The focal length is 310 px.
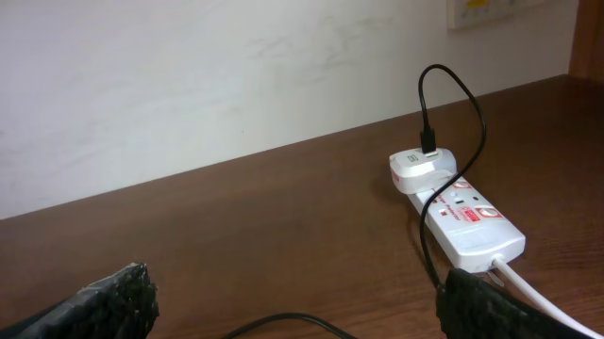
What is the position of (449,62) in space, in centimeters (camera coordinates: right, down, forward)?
(28.7, -20.3, 58.1)

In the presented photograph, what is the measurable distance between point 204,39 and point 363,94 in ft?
1.018

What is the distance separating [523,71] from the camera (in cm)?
59.9

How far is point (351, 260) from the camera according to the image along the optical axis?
326 mm

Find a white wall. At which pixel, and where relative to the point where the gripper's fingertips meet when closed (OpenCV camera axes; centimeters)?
[190,74], offset (-19.9, -20.6, 46.2)

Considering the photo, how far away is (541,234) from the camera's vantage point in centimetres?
29.3

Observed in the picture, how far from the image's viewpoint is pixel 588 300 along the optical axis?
233 millimetres

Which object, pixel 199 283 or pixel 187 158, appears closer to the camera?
pixel 199 283

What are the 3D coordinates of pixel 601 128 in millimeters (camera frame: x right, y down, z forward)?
(418, -56, 421)

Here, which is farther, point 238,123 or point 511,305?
point 238,123

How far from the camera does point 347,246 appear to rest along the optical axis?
345 mm

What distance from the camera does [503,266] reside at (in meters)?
0.257

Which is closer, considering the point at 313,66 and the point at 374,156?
the point at 374,156

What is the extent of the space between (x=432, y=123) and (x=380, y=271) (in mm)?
357

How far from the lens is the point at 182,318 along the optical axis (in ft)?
1.019

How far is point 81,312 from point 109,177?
2.198 feet

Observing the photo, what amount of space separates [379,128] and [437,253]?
33.4 cm

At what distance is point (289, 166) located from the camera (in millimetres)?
552
